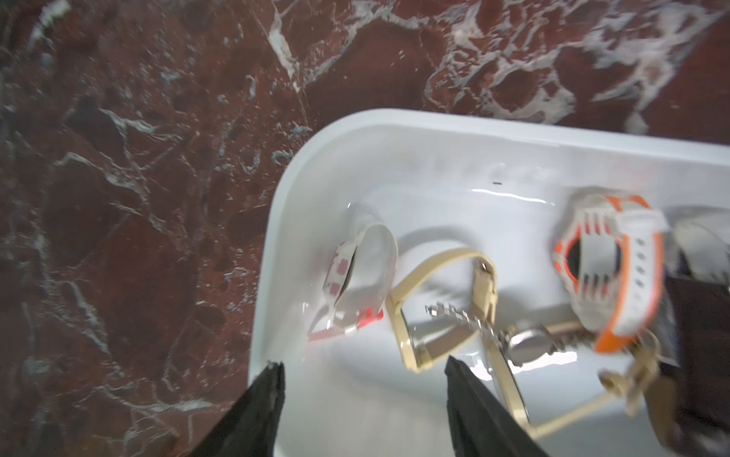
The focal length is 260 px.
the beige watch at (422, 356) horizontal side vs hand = Right
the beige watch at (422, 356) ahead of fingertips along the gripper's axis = 3.9 centimeters
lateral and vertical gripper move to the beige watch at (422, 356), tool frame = 3.4 centimeters right, then 4.1 centimeters down
